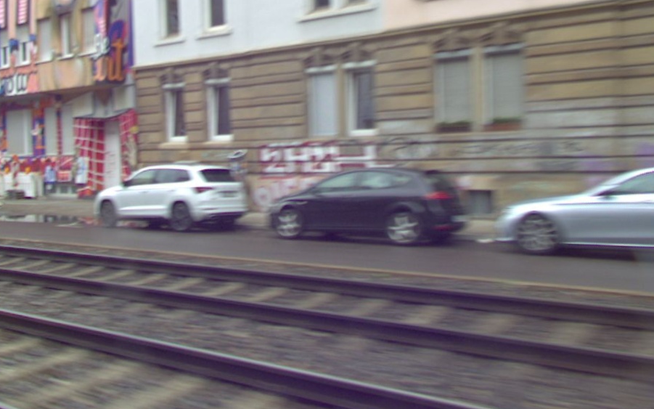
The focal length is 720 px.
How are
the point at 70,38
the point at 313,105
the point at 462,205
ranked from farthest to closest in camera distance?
the point at 70,38, the point at 313,105, the point at 462,205

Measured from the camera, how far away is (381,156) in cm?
1807

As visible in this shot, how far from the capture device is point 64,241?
46.9ft

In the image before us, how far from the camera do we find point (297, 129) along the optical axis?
19.3 m

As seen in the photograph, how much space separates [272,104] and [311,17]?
2523 millimetres

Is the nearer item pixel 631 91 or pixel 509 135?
pixel 631 91

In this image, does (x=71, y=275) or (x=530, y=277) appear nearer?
(x=530, y=277)

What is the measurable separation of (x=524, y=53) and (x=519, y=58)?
30 centimetres

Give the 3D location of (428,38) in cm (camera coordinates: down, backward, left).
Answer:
(-374, -1710, -231)

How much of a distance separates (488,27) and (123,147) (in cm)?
1530

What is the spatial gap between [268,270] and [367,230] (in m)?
5.60

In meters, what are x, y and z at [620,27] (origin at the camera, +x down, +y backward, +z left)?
(-3.42, -15.08, -5.74)

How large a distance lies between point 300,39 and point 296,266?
35.0ft

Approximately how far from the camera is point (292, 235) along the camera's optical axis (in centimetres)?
1491

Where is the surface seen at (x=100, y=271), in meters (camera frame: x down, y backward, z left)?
(0.91, -9.80, 3.15)

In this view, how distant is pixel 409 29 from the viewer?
17254 mm

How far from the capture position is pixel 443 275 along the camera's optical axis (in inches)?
331

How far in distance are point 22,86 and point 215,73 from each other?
38.5 feet

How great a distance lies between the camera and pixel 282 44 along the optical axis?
755 inches

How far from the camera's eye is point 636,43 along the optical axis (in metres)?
15.0

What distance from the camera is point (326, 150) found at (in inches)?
744

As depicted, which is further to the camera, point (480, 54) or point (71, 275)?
point (480, 54)

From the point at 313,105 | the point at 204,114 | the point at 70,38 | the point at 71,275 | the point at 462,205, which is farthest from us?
the point at 70,38
